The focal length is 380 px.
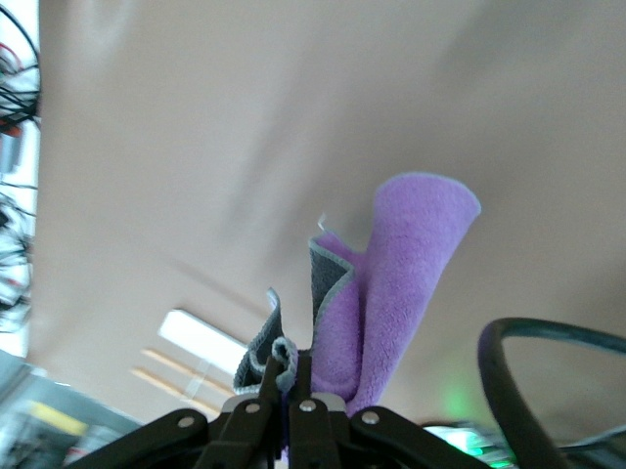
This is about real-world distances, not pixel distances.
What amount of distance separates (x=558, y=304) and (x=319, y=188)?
1.377ft

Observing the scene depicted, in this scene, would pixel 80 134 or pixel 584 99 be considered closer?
pixel 584 99

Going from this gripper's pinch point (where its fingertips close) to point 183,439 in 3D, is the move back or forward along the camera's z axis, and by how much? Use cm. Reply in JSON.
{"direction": "back", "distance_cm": 6.1}

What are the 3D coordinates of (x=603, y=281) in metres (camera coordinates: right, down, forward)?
(0.427, 0.068, 0.557)

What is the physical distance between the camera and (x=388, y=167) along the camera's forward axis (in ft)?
1.705

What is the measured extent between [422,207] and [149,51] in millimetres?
426

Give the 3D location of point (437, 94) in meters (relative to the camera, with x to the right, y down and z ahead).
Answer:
(0.152, -0.176, 0.468)

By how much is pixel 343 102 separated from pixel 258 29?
133 millimetres

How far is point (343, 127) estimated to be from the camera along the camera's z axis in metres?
0.497

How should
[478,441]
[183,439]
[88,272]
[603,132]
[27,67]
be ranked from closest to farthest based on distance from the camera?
[183,439], [603,132], [27,67], [88,272], [478,441]

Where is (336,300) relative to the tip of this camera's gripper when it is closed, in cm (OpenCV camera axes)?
(2.5, -1.8, 8.0)

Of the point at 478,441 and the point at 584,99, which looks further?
the point at 478,441

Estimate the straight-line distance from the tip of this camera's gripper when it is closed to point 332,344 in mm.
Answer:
65

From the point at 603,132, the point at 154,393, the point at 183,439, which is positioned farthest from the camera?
the point at 154,393

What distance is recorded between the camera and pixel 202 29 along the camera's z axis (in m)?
0.460

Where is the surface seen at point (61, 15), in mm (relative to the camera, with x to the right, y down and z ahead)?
(-327, -285, 483)

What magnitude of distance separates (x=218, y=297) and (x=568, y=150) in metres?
0.611

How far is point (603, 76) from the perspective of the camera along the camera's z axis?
1.395ft

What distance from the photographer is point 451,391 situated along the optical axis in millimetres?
766

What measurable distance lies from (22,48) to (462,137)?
24.62 inches

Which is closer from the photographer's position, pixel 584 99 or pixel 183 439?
pixel 183 439

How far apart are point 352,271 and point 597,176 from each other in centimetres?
41.6

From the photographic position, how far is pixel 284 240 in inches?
24.25

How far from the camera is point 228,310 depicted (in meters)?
0.745

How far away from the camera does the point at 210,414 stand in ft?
3.261

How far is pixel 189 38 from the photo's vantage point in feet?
1.536

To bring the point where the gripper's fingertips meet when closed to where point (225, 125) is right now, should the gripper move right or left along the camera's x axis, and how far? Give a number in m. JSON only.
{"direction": "left", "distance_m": 0.114}
